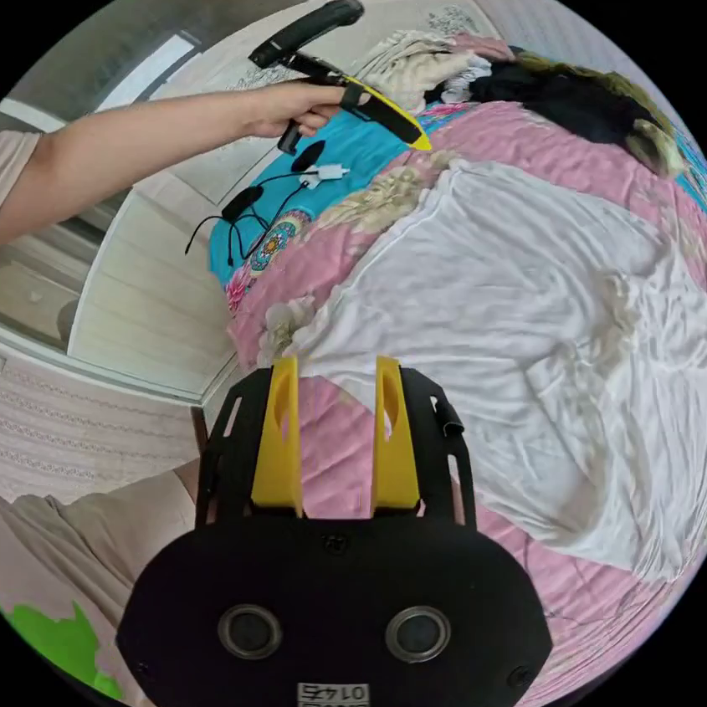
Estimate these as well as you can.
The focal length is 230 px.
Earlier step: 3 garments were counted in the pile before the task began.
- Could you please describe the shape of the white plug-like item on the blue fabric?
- It is small and roughly rectangular, like a little block.
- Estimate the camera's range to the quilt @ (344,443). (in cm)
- approx. 22.8 centimetres
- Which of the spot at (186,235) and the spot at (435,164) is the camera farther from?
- the spot at (186,235)
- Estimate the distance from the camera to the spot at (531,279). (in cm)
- approx. 18.5 centimetres
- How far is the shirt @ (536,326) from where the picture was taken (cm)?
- approx. 16.9 centimetres
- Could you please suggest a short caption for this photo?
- Gripper over a bed with clothes
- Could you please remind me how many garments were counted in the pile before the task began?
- There were 3 garments counted in the pile.
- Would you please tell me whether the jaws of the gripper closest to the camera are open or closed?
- Open
